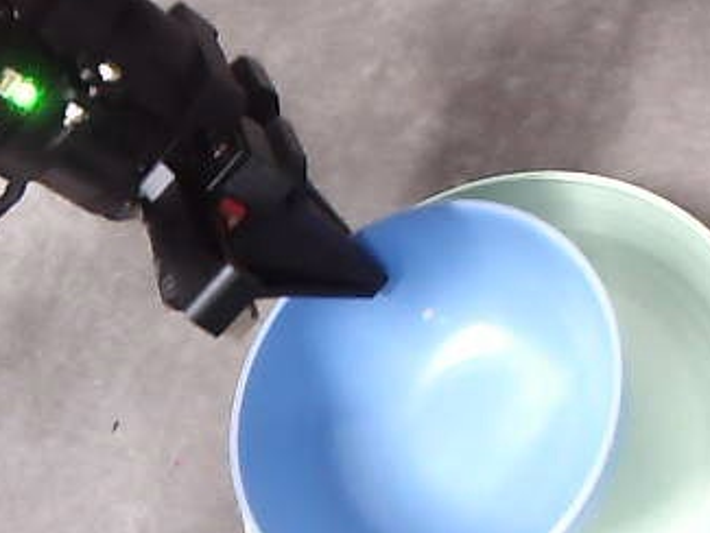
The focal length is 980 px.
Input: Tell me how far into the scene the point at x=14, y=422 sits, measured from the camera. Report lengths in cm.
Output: approx. 48.2 cm
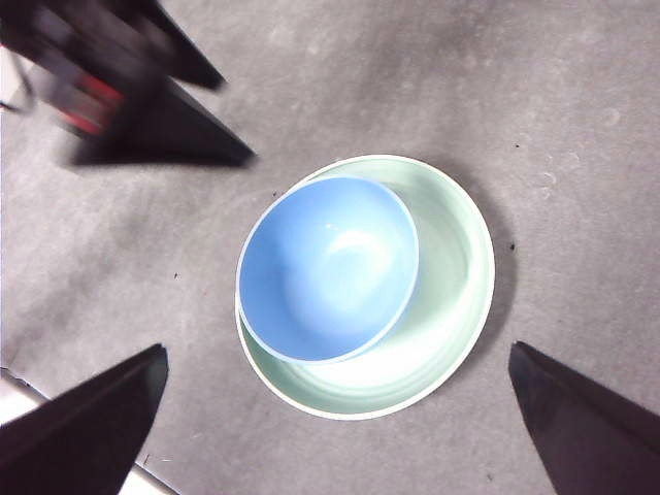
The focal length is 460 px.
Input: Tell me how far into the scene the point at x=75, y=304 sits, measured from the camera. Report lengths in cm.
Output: approx. 48.0 cm
